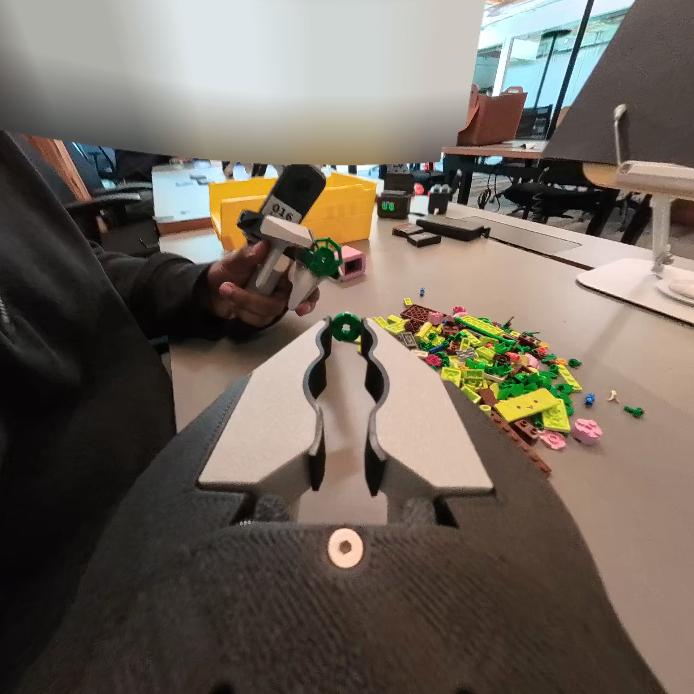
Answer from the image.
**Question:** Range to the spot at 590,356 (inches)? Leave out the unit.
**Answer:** 11.4

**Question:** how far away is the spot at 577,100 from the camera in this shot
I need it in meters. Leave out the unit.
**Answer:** 0.400

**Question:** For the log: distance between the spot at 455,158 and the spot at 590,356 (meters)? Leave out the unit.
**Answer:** 2.402

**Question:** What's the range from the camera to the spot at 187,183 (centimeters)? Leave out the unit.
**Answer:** 112.7

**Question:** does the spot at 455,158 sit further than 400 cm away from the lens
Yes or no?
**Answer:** No

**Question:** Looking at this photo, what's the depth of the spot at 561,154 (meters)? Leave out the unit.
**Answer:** 0.409

